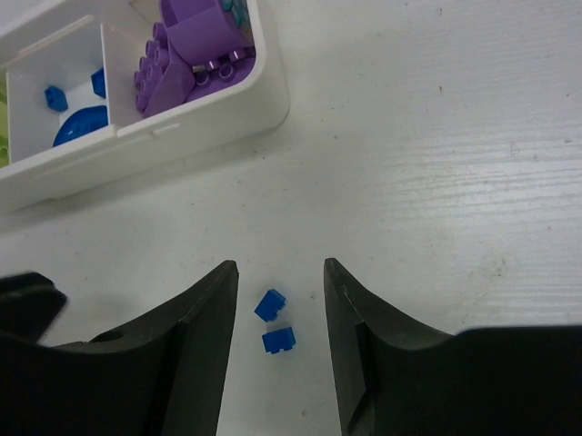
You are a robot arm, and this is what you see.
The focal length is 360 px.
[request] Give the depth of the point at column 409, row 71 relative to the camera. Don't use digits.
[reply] One hundred ninety-four millimetres.
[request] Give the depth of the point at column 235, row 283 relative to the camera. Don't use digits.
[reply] One hundred thirty-five millimetres.
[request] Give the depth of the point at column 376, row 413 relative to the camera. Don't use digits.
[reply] Sixty-two millimetres.
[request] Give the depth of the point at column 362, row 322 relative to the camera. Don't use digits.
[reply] Eighty-one millimetres.
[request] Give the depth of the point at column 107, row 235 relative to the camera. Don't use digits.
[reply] Two hundred fifty-three millimetres.
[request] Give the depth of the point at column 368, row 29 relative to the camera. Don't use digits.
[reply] Two hundred four millimetres.
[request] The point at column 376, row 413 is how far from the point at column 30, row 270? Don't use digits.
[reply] Three hundred six millimetres.
